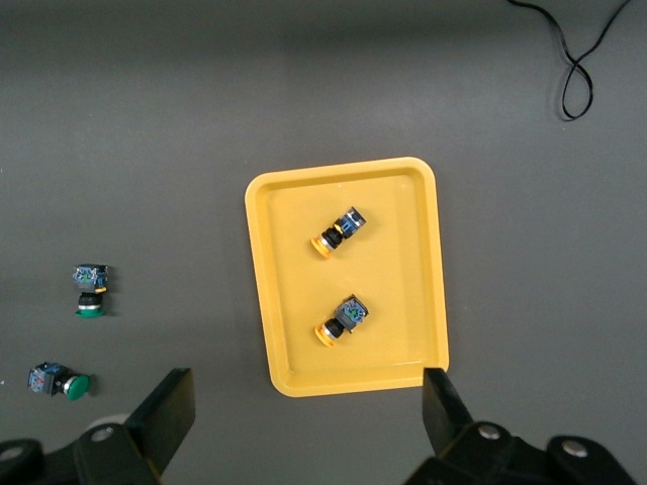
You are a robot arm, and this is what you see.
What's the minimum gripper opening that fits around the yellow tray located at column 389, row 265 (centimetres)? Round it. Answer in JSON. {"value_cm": 26}
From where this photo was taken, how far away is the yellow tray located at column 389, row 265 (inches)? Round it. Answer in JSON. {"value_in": 23}
